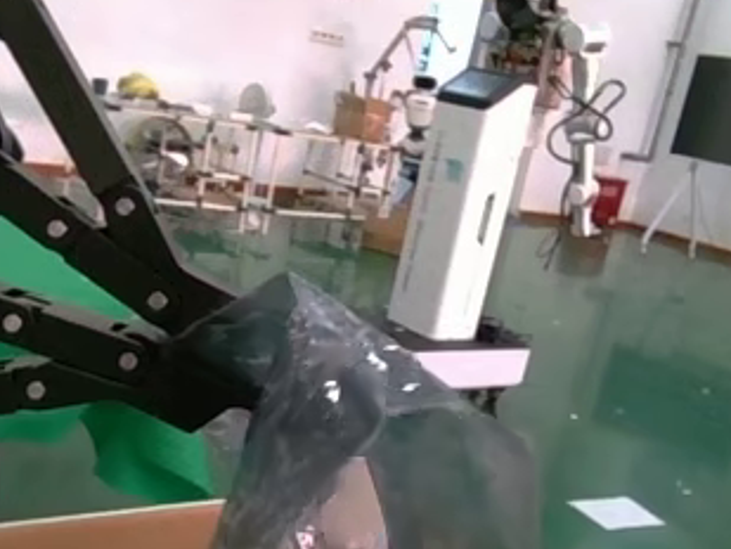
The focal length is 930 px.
(1) The spot at pixel <256, 252> or the spot at pixel <625, 517>, which one's closer?
Solution: When the spot at pixel <625, 517> and the spot at pixel <256, 252> are compared by distance to the camera, the closer is the spot at pixel <625, 517>.
(2) Q: distance between the spot at pixel <417, 39> and the spot at pixel <625, 517>?
Solution: The direct distance between the spot at pixel <417, 39> and the spot at pixel <625, 517> works out to 14 ft.
(3) Calculate the distance from the spot at pixel <8, 304> to the spot at pixel <701, 282>.
Solution: From the spot at pixel <8, 304> to the spot at pixel <701, 282> it is 22 ft.
(4) What's the camera depth reading for the spot at pixel <417, 39>?
Solution: The spot at pixel <417, 39> is at a depth of 21 ft.
(5) What distance separates the spot at pixel <294, 34> from the camera?
Solution: The spot at pixel <294, 34> lies at roughly 20 ft from the camera.
(6) Work out how far the spot at pixel <680, 24> is from the camera's viewpoint.
Solution: Measured from the camera, the spot at pixel <680, 24> is 25 ft away.
(7) Report the depth value at the spot at pixel <701, 282>.
Solution: In this image, the depth of the spot at pixel <701, 282> is roughly 21 ft.
